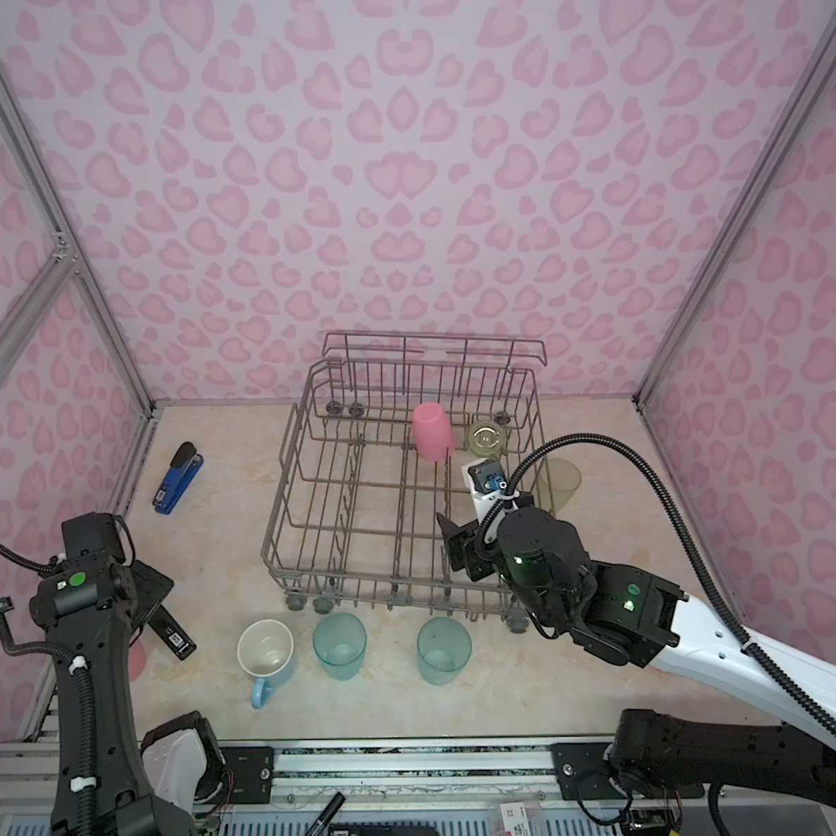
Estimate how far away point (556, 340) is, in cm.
114.1
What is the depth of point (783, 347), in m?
0.872
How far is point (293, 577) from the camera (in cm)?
81.2
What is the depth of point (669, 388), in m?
1.183
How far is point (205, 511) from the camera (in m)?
1.042
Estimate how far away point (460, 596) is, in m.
0.893
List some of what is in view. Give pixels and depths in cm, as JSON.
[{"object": "white blue ceramic mug", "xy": [265, 650], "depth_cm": 85.0}, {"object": "black stapler", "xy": [176, 639], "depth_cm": 84.3}, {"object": "olive translucent cup", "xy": [564, 474], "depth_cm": 98.4}]
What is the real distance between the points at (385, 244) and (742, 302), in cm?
66.2
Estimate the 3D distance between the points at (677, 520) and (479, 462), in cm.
20.1
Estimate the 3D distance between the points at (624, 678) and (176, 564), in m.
0.795
